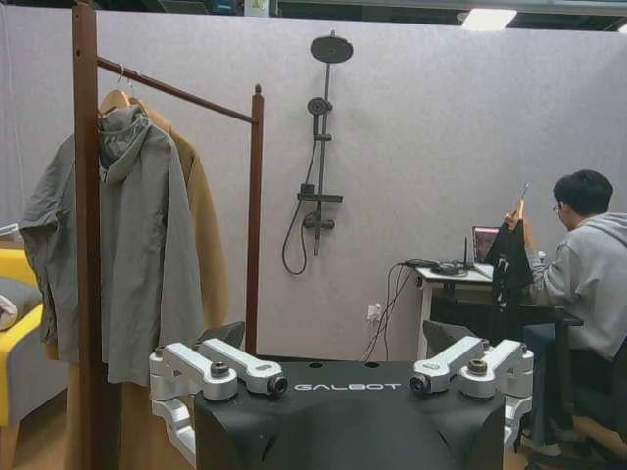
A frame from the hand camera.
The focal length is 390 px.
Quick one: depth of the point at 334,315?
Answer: 8.4 ft
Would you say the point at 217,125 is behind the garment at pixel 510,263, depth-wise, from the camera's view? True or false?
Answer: True
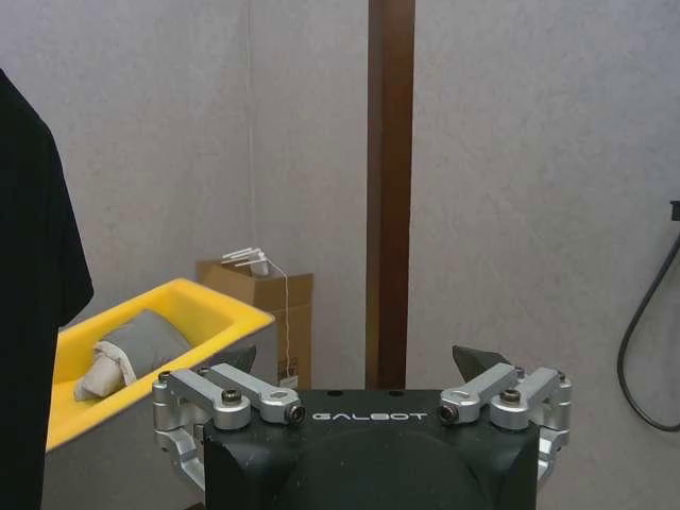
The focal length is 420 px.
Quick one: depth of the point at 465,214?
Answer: 3.6 ft
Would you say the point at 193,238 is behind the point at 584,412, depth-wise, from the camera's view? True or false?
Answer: True
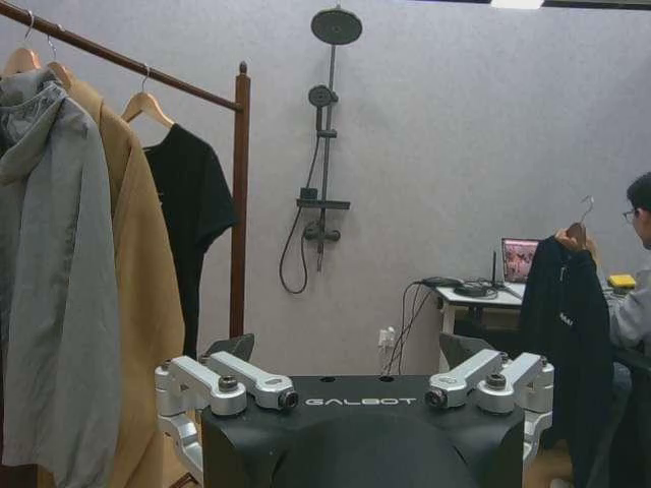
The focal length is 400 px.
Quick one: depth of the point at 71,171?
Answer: 2.2 ft
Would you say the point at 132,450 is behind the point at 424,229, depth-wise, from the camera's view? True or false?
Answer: False
